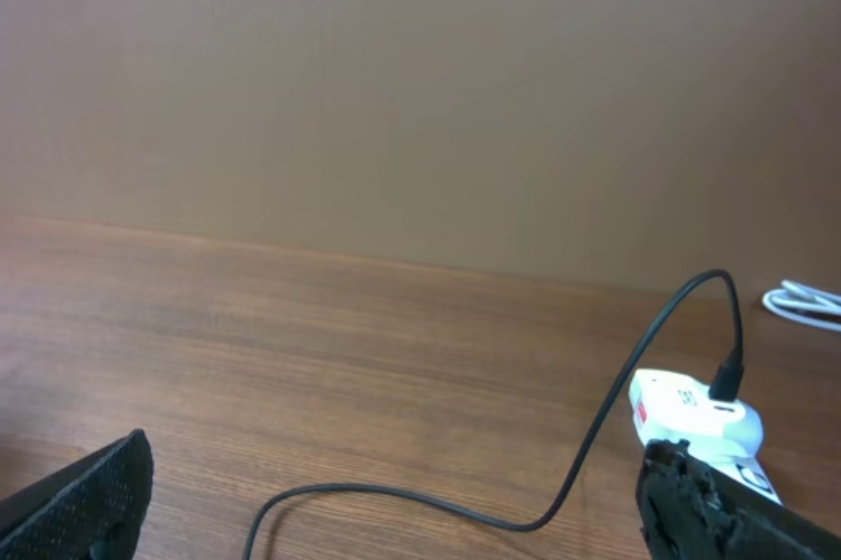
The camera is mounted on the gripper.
Measured at the fingertips, my distance to the socket located at <690, 408> is 29 cm.
